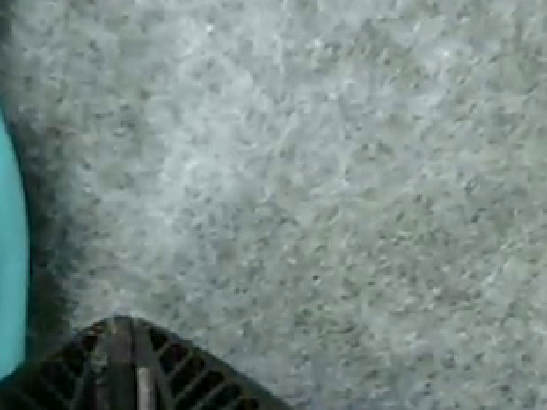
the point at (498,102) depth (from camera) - 5 inches
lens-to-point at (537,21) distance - 5 inches
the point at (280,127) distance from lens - 5 inches
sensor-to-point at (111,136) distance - 5 inches
